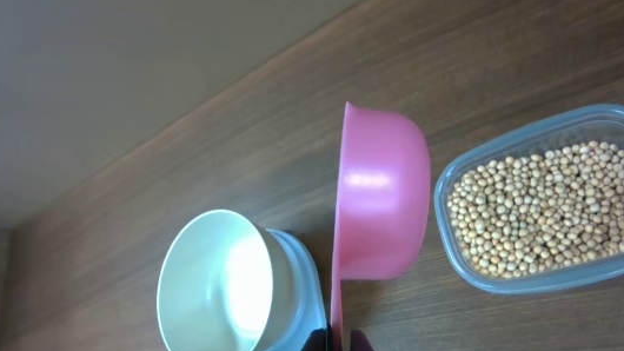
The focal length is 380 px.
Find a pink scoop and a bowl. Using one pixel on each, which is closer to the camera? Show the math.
Pink scoop: pixel (387, 255), depth ≈ 10.4 cm
Bowl: pixel (618, 123), depth ≈ 26.7 cm
Depths: 10.4 < 26.7
Closer: pink scoop
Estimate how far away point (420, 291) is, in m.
0.381
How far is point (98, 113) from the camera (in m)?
0.604
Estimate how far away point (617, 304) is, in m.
0.299
